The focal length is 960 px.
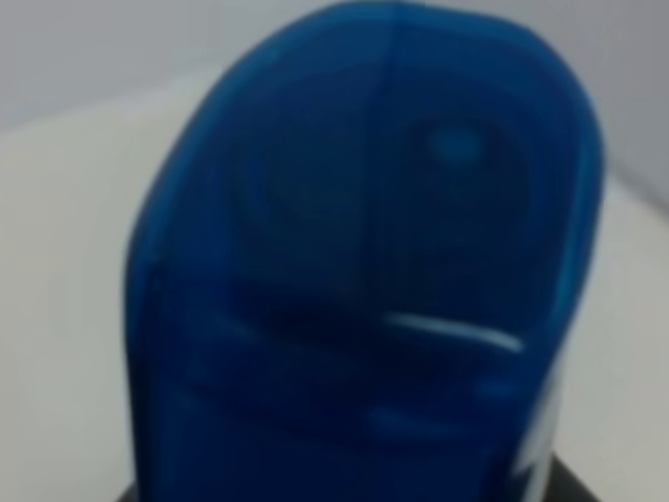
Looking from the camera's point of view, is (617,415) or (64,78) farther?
(64,78)

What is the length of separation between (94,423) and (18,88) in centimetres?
20.6

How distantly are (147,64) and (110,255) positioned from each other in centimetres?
13.6

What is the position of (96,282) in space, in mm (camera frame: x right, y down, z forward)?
(-110, 15, 442)

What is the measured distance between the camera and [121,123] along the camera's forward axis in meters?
0.525

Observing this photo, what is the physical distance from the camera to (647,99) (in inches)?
18.92

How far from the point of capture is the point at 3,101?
0.506 m

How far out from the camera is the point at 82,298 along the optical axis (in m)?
0.435

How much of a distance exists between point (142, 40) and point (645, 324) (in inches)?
11.84

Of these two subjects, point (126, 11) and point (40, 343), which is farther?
point (126, 11)

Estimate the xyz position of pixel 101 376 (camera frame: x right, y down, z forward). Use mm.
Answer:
(-99, 53, 404)

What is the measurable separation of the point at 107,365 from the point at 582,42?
291mm

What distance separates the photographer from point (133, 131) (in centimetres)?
52.1

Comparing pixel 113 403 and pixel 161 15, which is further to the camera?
pixel 161 15

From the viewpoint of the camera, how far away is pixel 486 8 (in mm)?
564

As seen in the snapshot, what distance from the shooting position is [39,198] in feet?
1.579

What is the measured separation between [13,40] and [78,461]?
0.747ft

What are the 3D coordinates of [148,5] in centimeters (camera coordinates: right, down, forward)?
(-9.9, -13.1, 51.8)

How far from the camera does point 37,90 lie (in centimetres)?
51.2

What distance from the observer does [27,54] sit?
497 millimetres

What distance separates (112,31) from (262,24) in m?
0.094
